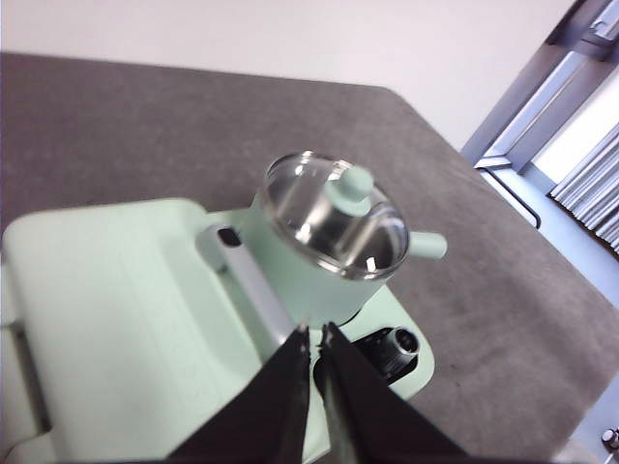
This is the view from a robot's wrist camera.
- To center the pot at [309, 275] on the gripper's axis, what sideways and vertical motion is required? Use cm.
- 0.7 cm left / 9.4 cm down.
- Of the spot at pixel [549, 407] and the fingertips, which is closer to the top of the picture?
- The fingertips.
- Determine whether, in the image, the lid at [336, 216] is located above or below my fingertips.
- Above.
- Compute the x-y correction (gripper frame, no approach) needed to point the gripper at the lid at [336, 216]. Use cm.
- 1.7 cm right / 5.5 cm down.
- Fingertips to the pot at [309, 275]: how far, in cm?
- 24.9 cm.
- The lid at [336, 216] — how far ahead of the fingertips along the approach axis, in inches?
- 10.8 in.
